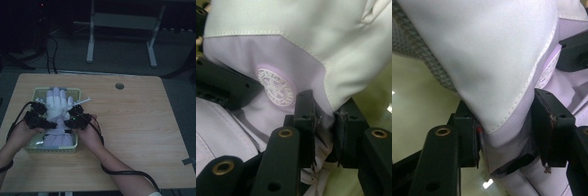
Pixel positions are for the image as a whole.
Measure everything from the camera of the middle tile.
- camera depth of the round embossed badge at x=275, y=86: 92 millimeters.
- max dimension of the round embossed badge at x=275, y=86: 22 millimeters.
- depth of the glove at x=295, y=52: 80 millimeters.
